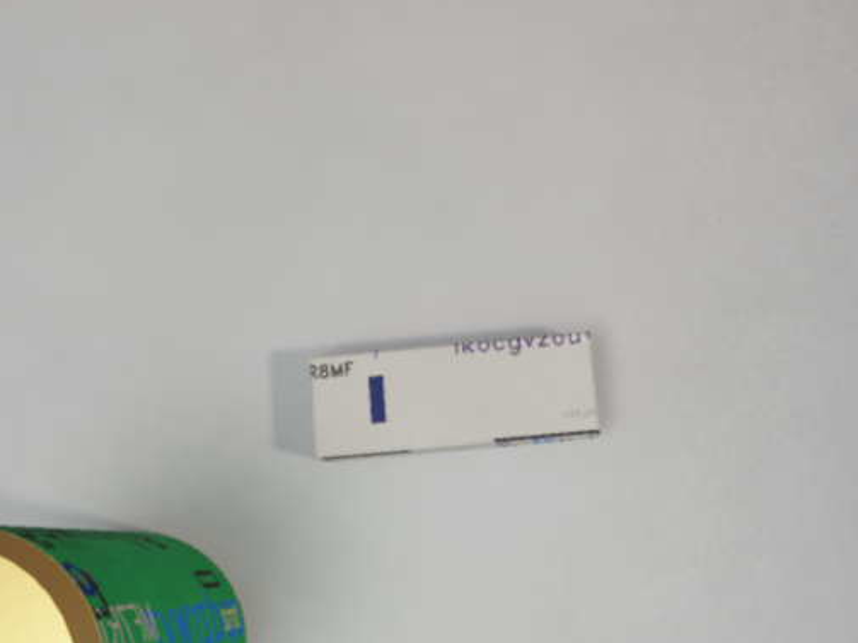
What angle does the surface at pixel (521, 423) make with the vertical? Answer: ~90 degrees.
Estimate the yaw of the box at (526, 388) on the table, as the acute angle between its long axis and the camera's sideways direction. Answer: ~4 degrees.
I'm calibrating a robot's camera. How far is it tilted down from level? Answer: ~78 degrees.
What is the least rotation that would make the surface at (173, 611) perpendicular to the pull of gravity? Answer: ~90 degrees.
